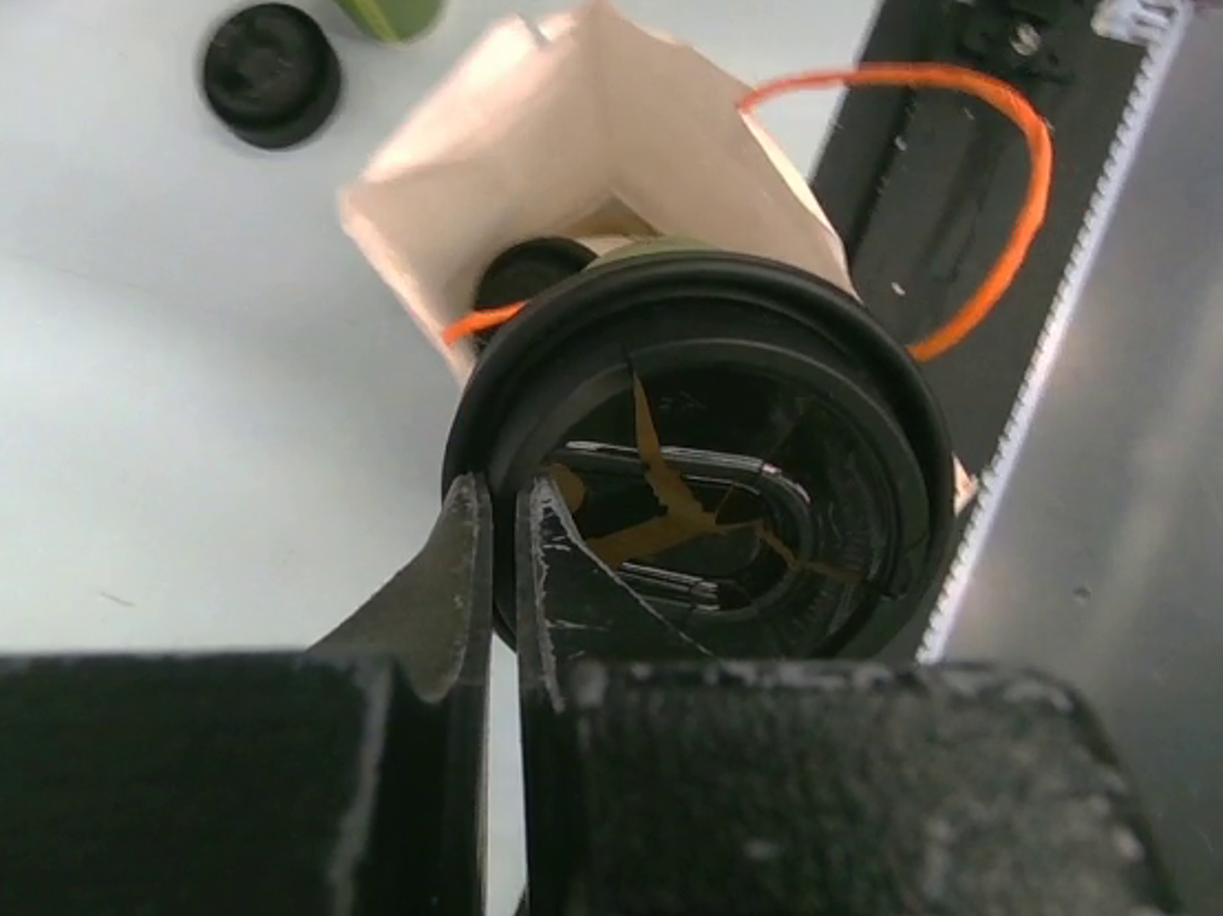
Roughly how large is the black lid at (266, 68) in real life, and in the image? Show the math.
Physical size ≈ 8.9 cm
Opposite edges: (233, 15), (308, 135)
Size in the image = sqrt((308 - 233)^2 + (135 - 15)^2) = 142 px
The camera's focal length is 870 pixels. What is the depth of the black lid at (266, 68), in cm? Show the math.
Depth = focal length * physical size / size in the image = 870 * 8.9 / 142 = 54.5 cm
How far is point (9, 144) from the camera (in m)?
0.61
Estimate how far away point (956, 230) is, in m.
0.52
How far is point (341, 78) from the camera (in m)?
0.57
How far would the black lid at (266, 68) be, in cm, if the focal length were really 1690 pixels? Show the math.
Depth = focal length * physical size / size in the image = 1690 * 8.9 / 142 = 105.9 cm
